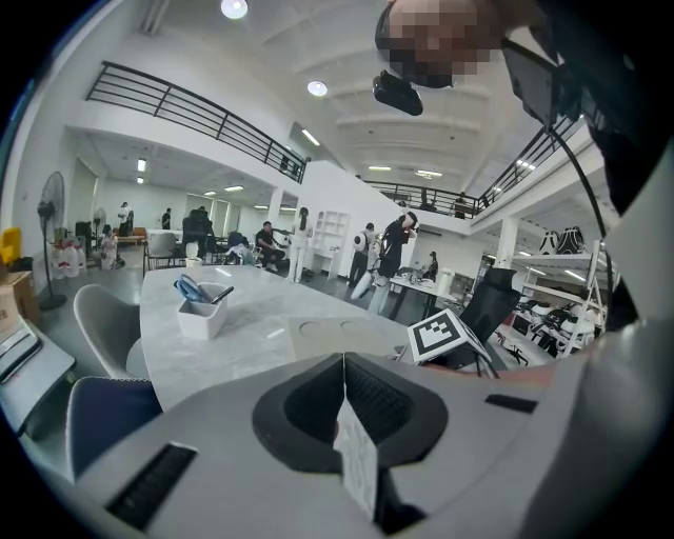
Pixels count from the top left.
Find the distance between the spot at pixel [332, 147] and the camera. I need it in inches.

That's 217.5 inches.

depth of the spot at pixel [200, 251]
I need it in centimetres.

It's roughly 218.6 centimetres from the lens.

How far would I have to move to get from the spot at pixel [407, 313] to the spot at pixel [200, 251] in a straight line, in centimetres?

It's about 398.6 centimetres.

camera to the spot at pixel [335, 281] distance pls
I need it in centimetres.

The depth is 412.4 centimetres.

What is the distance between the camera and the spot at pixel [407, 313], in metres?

Close to 2.970 metres.

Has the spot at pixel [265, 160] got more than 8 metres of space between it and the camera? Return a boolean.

False

